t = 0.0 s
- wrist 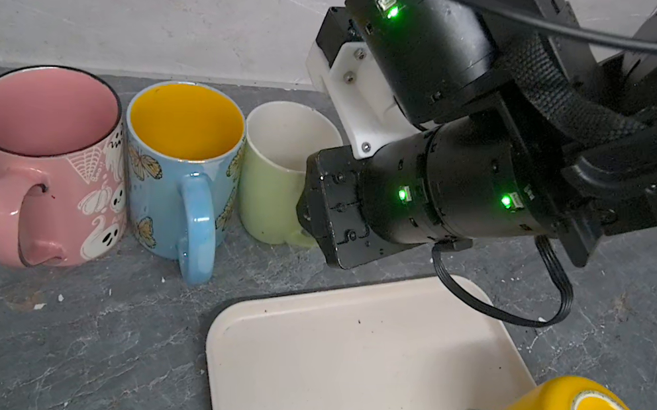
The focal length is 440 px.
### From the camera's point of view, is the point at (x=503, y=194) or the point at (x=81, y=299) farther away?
The point at (x=81, y=299).

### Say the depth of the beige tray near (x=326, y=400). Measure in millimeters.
About 340 millimetres.

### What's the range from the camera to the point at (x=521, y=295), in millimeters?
About 473 millimetres.

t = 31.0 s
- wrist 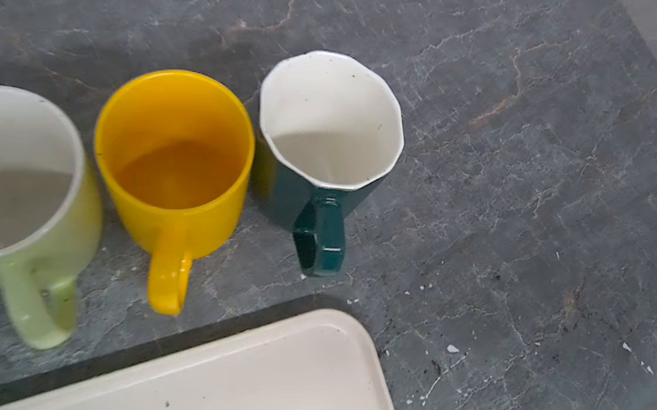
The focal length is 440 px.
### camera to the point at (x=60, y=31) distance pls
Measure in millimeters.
About 345 millimetres.

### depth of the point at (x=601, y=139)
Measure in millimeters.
About 461 millimetres.

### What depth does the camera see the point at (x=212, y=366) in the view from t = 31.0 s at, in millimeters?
About 288 millimetres.

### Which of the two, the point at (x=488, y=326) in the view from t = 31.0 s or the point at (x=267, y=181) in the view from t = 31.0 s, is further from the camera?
The point at (x=488, y=326) in the view from t = 31.0 s.

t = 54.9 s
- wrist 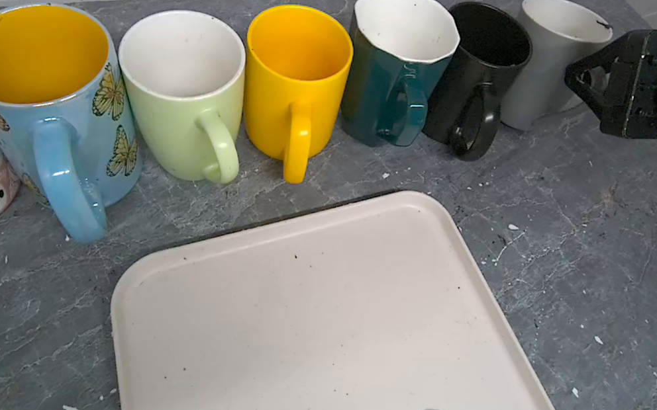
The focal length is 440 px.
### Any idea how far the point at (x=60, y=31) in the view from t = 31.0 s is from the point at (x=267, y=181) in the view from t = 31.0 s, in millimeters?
About 227 millimetres.

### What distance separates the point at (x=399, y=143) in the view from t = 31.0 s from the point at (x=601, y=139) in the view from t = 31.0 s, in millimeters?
About 319 millimetres.

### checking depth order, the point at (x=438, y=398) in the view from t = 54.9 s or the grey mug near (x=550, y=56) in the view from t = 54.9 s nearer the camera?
The point at (x=438, y=398) in the view from t = 54.9 s.

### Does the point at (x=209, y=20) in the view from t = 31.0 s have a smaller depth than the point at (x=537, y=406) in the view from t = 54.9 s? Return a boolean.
False

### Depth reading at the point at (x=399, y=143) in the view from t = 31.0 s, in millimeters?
About 254 millimetres.

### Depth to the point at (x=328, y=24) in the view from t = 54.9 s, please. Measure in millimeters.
About 354 millimetres.

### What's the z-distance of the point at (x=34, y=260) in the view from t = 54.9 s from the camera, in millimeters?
About 314 millimetres.

